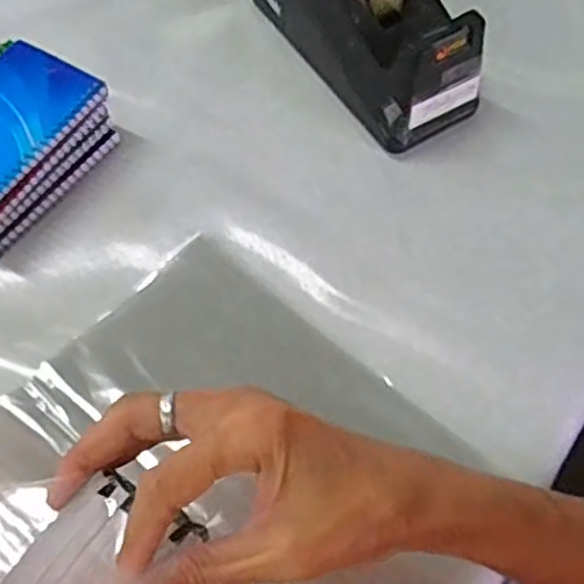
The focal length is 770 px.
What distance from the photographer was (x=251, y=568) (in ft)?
0.885

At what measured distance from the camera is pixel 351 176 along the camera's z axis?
54.3cm

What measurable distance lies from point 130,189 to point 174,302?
9.6 cm

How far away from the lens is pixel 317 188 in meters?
0.538

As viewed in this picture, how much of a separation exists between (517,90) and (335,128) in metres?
0.139

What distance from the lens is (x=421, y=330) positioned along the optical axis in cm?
48.3

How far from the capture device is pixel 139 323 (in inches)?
18.96

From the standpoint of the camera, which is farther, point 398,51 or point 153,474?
point 398,51

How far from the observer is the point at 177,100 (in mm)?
569

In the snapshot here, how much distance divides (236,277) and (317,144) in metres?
0.126

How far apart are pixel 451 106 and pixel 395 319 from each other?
160mm

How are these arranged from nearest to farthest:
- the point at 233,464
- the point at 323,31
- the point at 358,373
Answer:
the point at 233,464 < the point at 358,373 < the point at 323,31

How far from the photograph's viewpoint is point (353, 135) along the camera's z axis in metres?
0.558

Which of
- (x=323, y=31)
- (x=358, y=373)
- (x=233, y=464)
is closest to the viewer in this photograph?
(x=233, y=464)

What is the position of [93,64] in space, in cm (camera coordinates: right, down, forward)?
(-15.6, -17.9, 58.9)

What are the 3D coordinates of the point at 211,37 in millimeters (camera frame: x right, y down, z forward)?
(-64, -203, 604)

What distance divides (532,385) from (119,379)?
248 millimetres

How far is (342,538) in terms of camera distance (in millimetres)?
274

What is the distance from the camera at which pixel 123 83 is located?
578 millimetres

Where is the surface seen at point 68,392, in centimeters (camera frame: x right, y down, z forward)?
(-13.5, 6.1, 45.7)

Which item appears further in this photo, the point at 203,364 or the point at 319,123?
the point at 319,123

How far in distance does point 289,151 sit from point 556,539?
0.329 meters

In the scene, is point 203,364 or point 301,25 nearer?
point 203,364
